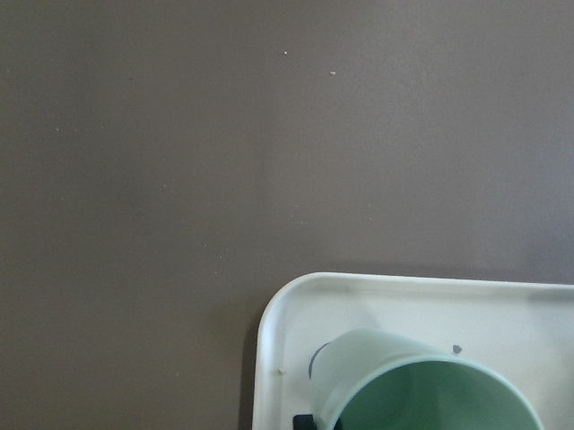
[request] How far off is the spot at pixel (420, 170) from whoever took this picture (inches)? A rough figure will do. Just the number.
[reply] 10
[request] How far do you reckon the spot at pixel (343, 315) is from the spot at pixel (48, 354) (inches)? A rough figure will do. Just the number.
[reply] 6
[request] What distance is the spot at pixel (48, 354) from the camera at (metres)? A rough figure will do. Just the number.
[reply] 0.21
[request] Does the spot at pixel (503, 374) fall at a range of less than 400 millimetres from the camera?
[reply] yep
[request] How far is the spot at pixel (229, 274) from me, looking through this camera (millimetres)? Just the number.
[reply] 229
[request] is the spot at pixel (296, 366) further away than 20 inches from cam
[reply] nope
